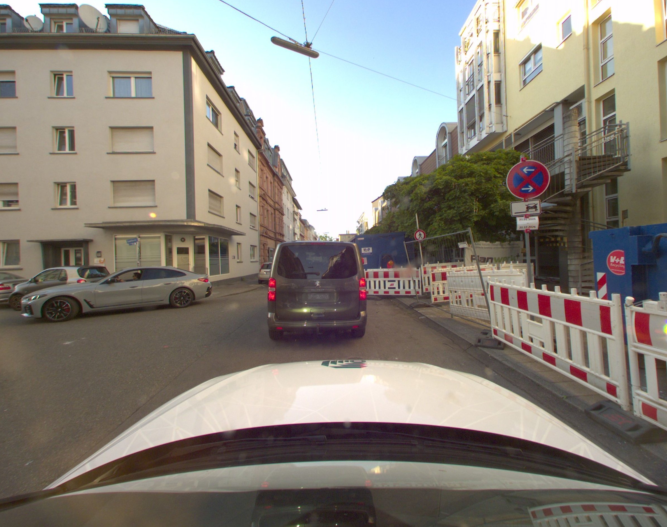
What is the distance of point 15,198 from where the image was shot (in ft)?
45.6

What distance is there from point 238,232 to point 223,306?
9500mm

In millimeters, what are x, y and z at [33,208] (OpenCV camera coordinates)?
(-14804, -2716, 13753)

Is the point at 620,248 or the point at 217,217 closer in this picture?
the point at 620,248

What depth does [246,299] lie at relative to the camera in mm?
10692

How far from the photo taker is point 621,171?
7.36 m

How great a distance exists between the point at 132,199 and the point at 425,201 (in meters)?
15.1

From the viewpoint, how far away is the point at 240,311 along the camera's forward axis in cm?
811

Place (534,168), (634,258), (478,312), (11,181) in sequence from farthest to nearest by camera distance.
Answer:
1. (11,181)
2. (478,312)
3. (534,168)
4. (634,258)

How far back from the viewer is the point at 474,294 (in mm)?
5672

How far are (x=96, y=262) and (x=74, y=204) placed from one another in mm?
4456

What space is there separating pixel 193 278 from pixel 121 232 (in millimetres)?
7418

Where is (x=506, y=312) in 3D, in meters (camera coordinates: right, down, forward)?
(2.59, 0.72, 4.01)

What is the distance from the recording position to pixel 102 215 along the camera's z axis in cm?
1384

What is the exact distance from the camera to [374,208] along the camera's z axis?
58621 millimetres

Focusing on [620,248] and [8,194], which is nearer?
[620,248]

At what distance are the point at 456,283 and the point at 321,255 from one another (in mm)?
3362

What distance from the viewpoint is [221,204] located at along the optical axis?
17.9 meters

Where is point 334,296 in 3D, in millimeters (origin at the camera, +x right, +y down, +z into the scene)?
(16, 580, 4868)

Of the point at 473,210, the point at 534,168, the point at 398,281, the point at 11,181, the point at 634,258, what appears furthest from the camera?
the point at 11,181

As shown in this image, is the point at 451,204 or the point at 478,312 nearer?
the point at 478,312

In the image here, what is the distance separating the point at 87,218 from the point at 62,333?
33.7ft

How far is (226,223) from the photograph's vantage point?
60.2 feet
